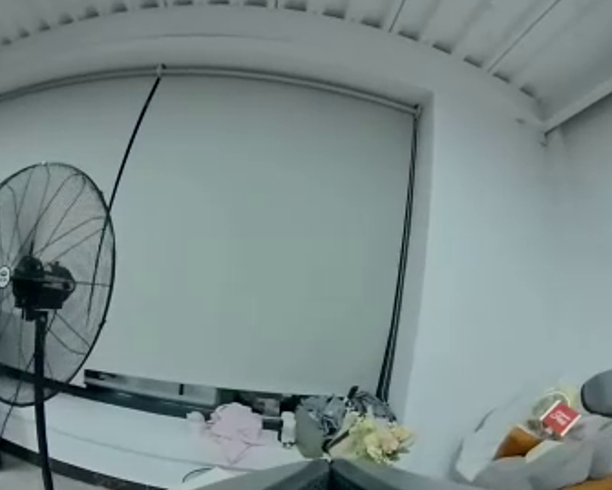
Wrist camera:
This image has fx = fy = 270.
Point (x=247, y=165) appears at a camera distance of 1.66 m.
The estimated depth of point (x=406, y=267) from the camera is 1.58 m.
The distance from the camera to point (x=337, y=337) is 1.45 m.
From where the picture was taken, point (x=260, y=238) is about 1.54 m away.
Along the camera's viewing axis, point (x=570, y=178) is 1.54 m out.
Point (x=572, y=249) lies at roughly 1.42 m from the camera.
